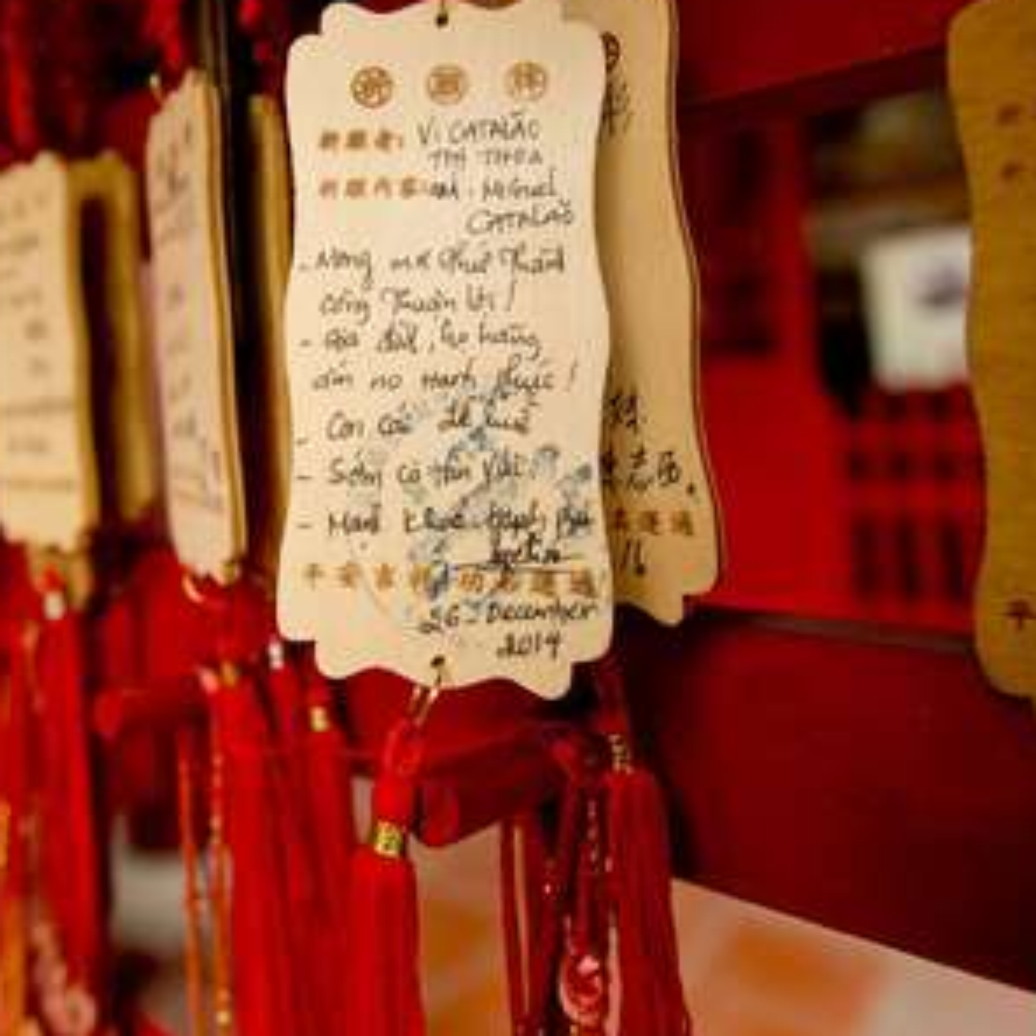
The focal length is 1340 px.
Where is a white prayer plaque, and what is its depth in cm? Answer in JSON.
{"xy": [446, 344], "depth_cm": 22.9}
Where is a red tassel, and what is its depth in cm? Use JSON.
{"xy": [316, 855], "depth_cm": 27.4}
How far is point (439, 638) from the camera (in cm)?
23.0
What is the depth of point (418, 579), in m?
0.231
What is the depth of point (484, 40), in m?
0.229
